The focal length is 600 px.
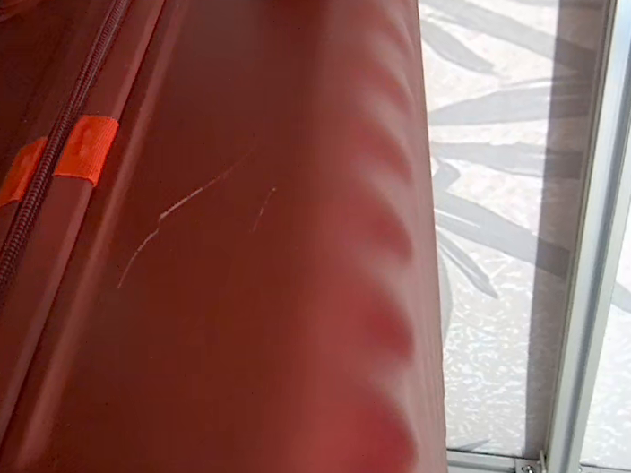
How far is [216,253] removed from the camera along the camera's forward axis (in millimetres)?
193

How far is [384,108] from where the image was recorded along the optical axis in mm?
242

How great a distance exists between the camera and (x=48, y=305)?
184 mm

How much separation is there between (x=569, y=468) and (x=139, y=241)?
0.79 meters

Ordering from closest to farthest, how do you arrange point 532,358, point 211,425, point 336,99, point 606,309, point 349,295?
point 211,425 < point 349,295 < point 336,99 < point 606,309 < point 532,358

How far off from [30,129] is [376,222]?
142 millimetres

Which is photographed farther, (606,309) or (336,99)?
(606,309)

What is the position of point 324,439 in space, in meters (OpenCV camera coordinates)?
(0.001, 0.048, 0.162)

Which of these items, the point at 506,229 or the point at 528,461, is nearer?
the point at 506,229

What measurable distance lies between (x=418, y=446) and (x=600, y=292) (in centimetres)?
52.9

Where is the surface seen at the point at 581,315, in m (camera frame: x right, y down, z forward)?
(0.235, 0.070, 0.690)

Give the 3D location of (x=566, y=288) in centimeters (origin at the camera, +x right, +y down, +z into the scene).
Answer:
(22.5, 4.6, 69.7)

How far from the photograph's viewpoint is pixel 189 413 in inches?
6.39

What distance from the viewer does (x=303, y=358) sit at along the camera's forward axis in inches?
6.79

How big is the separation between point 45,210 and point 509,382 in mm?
728

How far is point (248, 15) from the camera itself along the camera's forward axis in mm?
268

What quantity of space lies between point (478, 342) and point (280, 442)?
66.9cm

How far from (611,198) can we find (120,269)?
501mm

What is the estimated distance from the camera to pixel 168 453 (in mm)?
156

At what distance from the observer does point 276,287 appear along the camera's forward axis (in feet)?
0.61

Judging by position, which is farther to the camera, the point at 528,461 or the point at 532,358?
the point at 528,461

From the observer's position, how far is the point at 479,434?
3.004ft

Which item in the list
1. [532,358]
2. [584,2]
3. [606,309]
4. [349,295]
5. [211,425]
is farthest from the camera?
[532,358]
